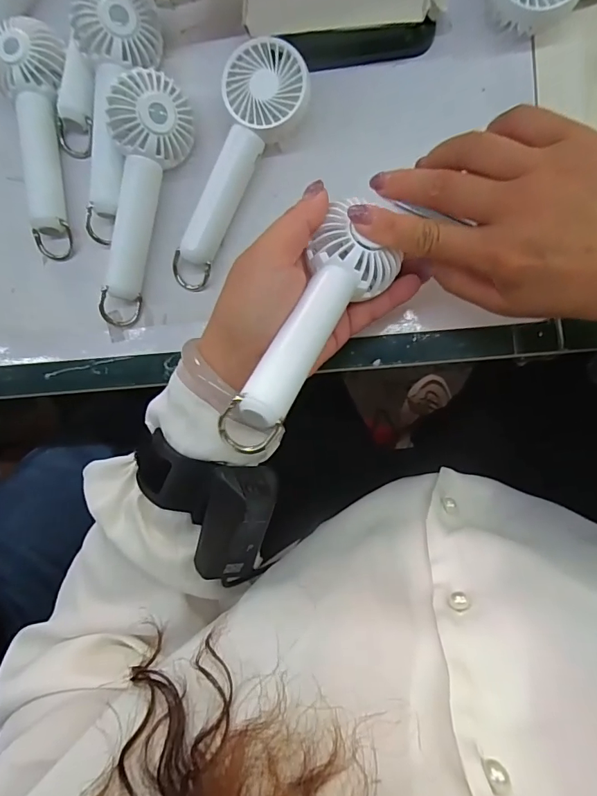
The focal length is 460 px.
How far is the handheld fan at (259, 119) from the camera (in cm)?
31.7
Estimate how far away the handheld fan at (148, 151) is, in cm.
31.8
